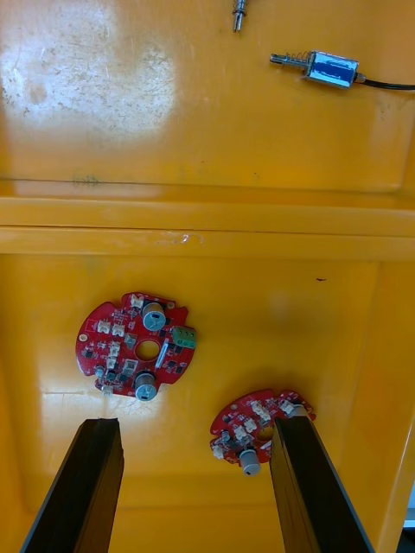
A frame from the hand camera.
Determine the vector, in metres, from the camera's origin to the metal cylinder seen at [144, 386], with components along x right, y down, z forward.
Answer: (-0.042, 0.091, 0.262)
